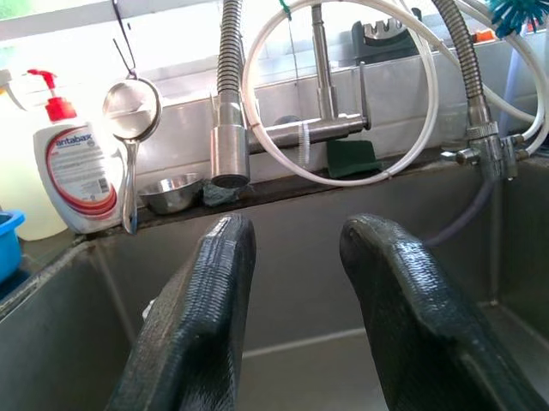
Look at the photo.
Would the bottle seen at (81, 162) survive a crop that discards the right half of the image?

Yes

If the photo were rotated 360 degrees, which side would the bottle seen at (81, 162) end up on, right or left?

Left

